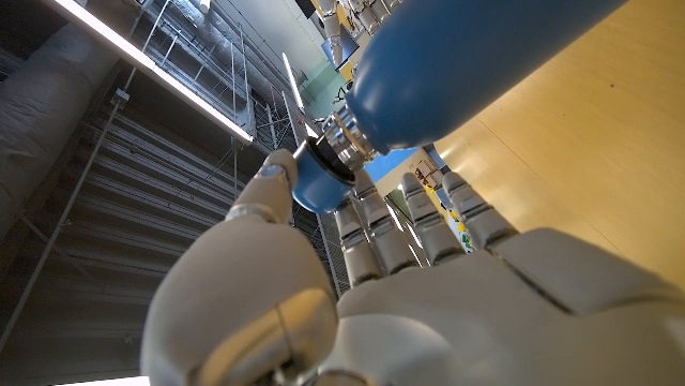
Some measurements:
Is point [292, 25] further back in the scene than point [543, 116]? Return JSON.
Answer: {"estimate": true}
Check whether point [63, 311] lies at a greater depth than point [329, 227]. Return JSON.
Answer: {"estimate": false}
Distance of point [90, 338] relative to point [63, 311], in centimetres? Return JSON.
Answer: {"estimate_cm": 27}
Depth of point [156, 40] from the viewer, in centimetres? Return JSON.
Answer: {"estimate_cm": 358}
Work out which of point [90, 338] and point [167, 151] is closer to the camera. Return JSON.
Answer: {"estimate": "point [90, 338]"}
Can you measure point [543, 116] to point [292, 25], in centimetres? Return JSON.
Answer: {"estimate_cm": 596}
